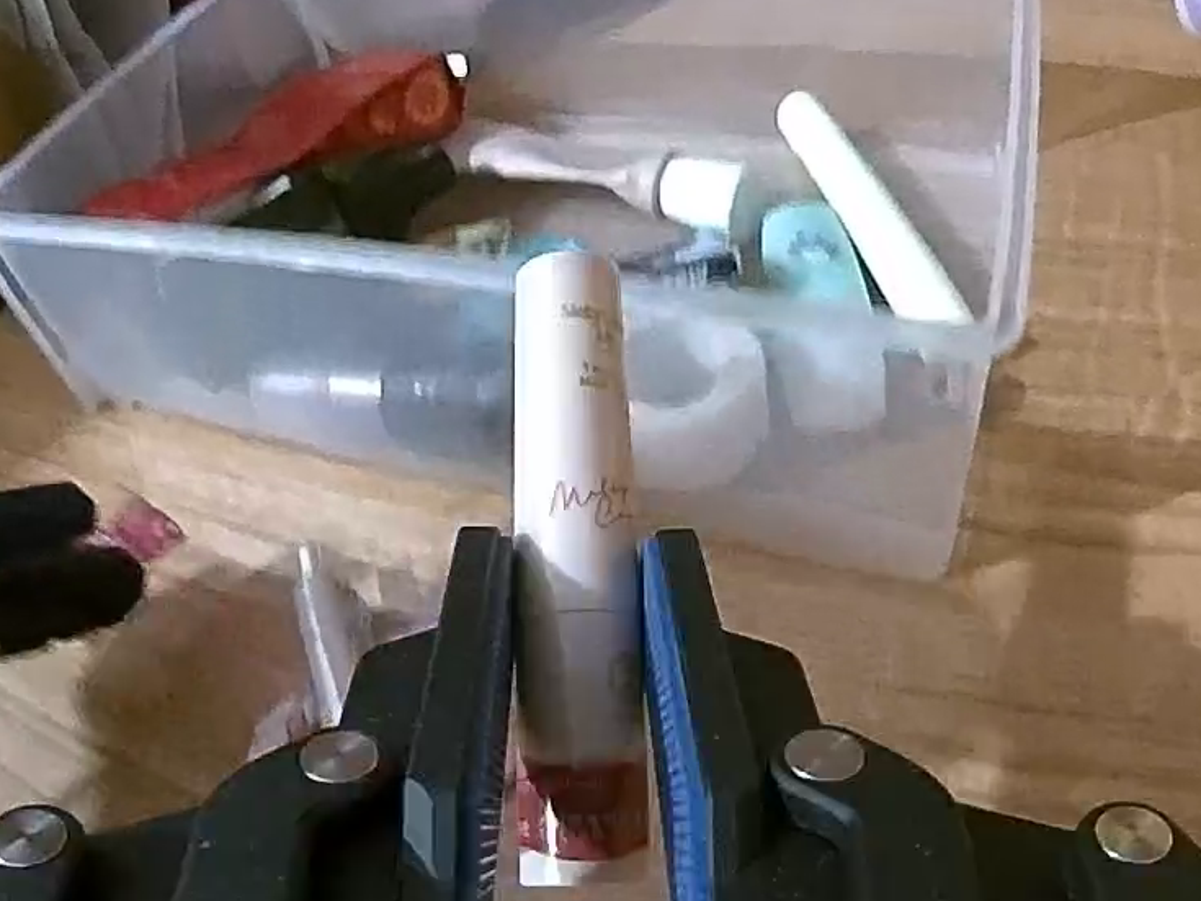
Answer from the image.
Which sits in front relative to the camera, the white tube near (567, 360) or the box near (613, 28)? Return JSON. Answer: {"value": "white tube"}
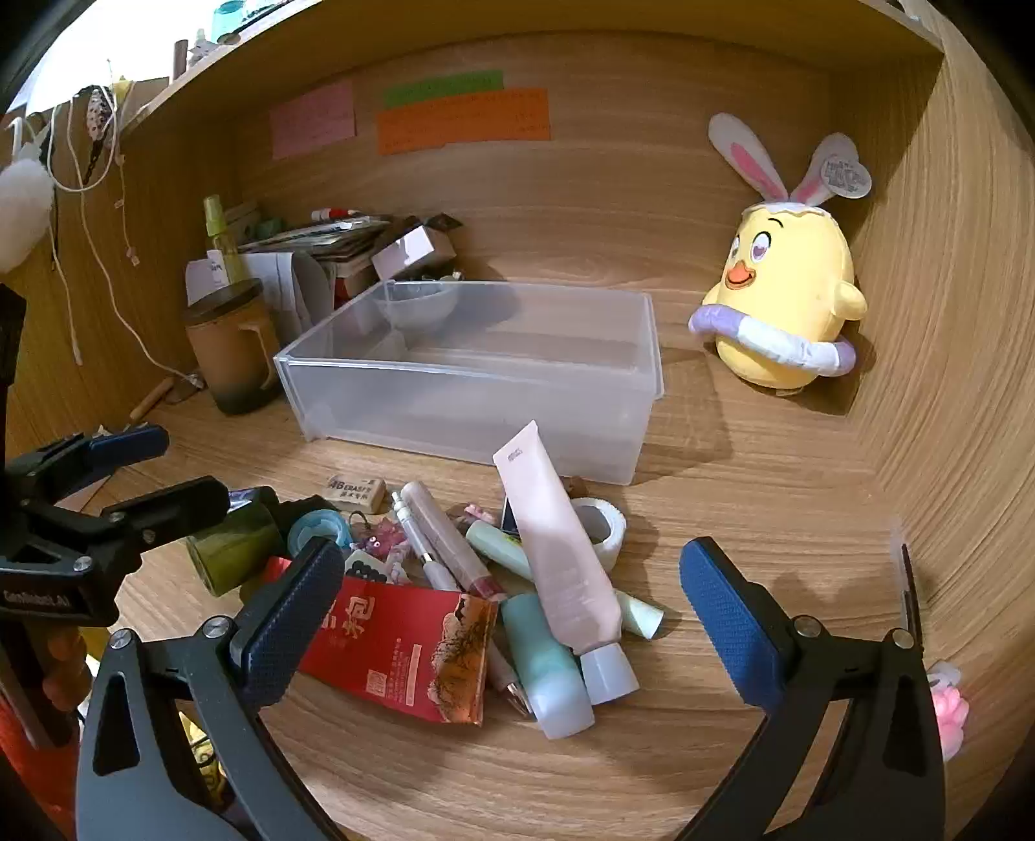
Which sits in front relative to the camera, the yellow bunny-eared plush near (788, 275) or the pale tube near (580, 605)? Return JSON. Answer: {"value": "pale tube"}
